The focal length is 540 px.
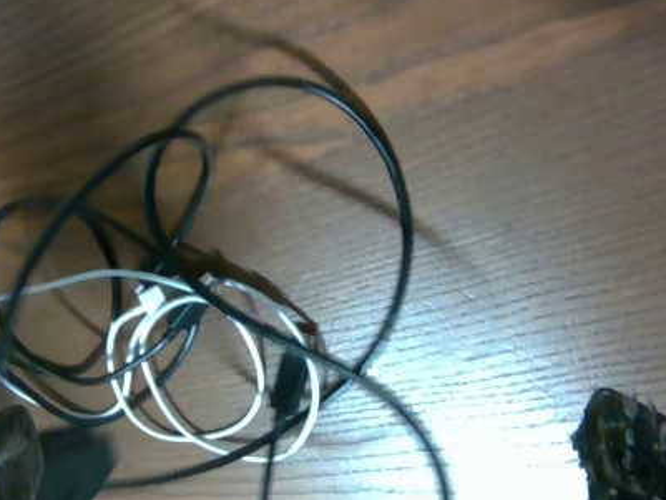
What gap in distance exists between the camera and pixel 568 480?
0.250 meters

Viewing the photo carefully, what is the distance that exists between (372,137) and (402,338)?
0.306ft

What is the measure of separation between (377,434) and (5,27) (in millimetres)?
284

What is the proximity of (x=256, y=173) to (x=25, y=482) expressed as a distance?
0.186m

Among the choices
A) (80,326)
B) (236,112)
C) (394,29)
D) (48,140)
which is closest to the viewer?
(394,29)

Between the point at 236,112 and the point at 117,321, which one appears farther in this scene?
the point at 117,321

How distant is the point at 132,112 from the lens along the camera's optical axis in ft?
0.864

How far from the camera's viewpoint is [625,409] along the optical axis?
89 millimetres

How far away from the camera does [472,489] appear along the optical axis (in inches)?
10.31

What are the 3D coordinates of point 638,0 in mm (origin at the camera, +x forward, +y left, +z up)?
(206, -111, 91)

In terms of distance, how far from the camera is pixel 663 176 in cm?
21.6

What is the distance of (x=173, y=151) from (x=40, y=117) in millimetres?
81

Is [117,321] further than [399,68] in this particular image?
Yes

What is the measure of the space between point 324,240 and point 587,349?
123 millimetres

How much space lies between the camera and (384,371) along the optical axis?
26.0cm

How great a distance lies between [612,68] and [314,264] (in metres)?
0.144

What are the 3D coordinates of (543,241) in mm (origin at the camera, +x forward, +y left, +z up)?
(231, -87, 3)

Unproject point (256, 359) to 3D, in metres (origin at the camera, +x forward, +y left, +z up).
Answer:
(0.275, 0.040, -0.057)

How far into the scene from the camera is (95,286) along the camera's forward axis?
291mm

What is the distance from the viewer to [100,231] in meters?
0.282

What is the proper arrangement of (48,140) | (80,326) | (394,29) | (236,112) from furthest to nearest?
(80,326) → (48,140) → (236,112) → (394,29)

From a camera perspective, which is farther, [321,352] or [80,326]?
[80,326]

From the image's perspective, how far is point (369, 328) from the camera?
0.844 feet
